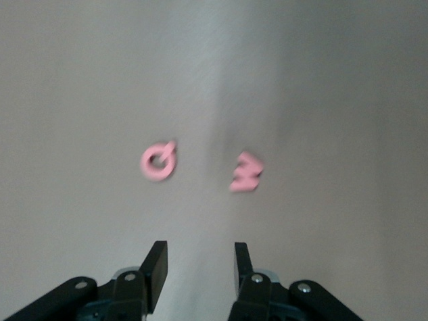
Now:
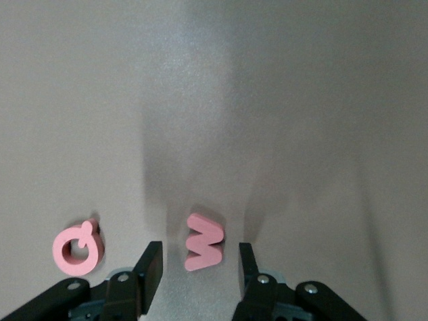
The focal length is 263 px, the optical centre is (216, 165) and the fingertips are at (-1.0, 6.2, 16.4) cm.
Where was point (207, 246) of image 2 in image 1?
[249, 176]
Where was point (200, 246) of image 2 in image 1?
[244, 175]
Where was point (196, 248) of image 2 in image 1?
[240, 175]
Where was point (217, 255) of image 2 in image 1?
[255, 182]
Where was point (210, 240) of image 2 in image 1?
[252, 171]
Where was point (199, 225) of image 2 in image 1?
[246, 160]
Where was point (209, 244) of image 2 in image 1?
[251, 174]
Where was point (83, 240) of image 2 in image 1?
[163, 157]
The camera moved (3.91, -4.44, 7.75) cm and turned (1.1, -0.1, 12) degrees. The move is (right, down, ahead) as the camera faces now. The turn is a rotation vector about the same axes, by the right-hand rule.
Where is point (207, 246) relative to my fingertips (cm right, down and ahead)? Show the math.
Same point in image 1: (249, 176)
Lens distortion: small
Without the rotation = (249, 176) rotated by (-1.1, 0.1, -12) degrees = (252, 174)
Parallax in y = 174 - 246 = -72 px
Pixels from centre = 174 - 165 = 9 px
Depth = (focal length · move down - pixels from centre · move ahead) / parallax = (263 · (-4.44) - 9 · 7.75) / (-72) = (-1167.72 - 69.75) / (-72) = -1237.47 / (-72) = 17.2 cm
Right of the camera = (x - centre x) · depth / focal length = (207 - 216) · 17.2 / 263 = -0.6 cm
Down from the camera = (y - centre y) · depth / focal length = (246 - 165) · 17.2 / 263 = 5.3 cm
From the fingertips = (right, down, depth) - fingertips = (-0.6, 5.3, 17.2) - (-1.0, 6.2, 16.4) = (0.4, -0.9, 0.8) cm
Would closing now pinch that exact spot? maybe
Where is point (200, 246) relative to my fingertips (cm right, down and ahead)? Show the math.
Same point in image 1: (244, 175)
Lens distortion: small
Without the rotation = (244, 175) rotated by (-1.1, 0.1, -12) degrees = (246, 174)
Parallax in y = 174 - 246 = -72 px
Pixels from centre = 174 - 165 = 9 px
Depth = (focal length · move down - pixels from centre · move ahead) / parallax = (263 · (-4.44) - 9 · 7.75) / (-72) = (-1167.72 - 69.75) / (-72) = -1237.47 / (-72) = 17.2 cm
Right of the camera = (x - centre x) · depth / focal length = (200 - 216) · 17.2 / 263 = -1.0 cm
Down from the camera = (y - centre y) · depth / focal length = (246 - 165) · 17.2 / 263 = 5.3 cm
From the fingertips = (right, down, depth) - fingertips = (-1.0, 5.3, 17.2) - (-1.0, 6.2, 16.4) = (0.0, -0.9, 0.8) cm
Would closing now pinch that exact spot? maybe
